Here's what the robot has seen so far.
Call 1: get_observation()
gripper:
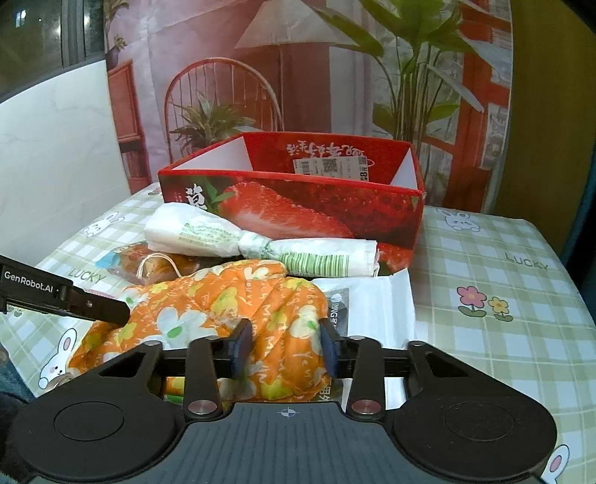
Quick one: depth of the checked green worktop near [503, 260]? 33.2 centimetres.
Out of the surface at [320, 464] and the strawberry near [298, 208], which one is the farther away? The strawberry near [298, 208].
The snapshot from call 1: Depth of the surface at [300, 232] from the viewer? 29.0 centimetres.
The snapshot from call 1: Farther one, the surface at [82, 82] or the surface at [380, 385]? The surface at [82, 82].
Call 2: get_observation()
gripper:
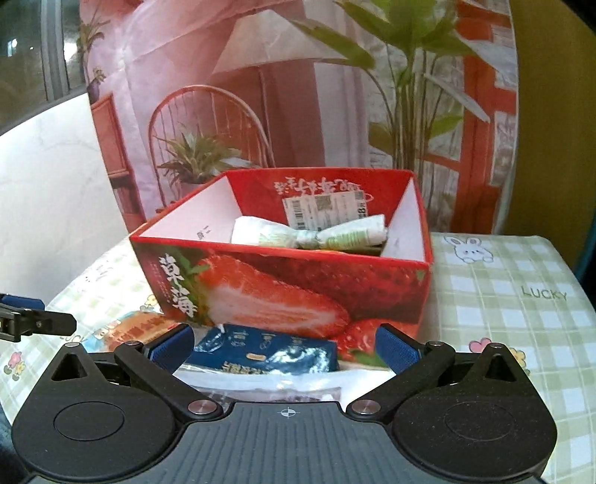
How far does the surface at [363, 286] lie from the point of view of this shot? 20.5 centimetres.
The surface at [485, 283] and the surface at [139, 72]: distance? 93.7 centimetres.
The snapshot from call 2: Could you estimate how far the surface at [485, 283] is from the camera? 32.0 centimetres.
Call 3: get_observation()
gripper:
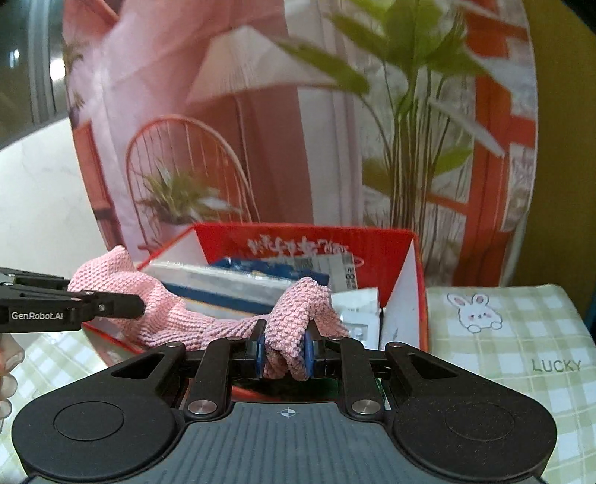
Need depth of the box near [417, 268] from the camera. 23.7 centimetres.
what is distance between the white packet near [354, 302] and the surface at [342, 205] 23.5 centimetres.
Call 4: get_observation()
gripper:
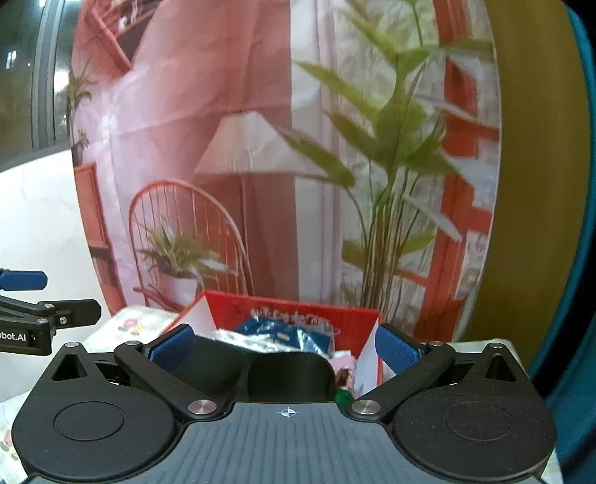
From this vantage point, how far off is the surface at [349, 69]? 40.4 centimetres.
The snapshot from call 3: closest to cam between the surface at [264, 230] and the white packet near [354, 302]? The white packet near [354, 302].
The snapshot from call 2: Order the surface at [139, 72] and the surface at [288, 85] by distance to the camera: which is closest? The surface at [288, 85].
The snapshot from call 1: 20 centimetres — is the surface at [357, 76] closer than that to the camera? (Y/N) N.
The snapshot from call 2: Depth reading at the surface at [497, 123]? 34.5 centimetres.
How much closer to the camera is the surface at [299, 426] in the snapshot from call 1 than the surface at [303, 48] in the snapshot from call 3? 29.6 centimetres.
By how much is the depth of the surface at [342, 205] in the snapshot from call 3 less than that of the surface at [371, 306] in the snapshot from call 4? 12.1 centimetres.
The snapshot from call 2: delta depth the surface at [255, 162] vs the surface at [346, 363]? 33.7 centimetres.
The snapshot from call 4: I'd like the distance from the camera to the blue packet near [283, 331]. 43.2 centimetres.
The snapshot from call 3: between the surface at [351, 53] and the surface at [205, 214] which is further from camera The surface at [205, 214].
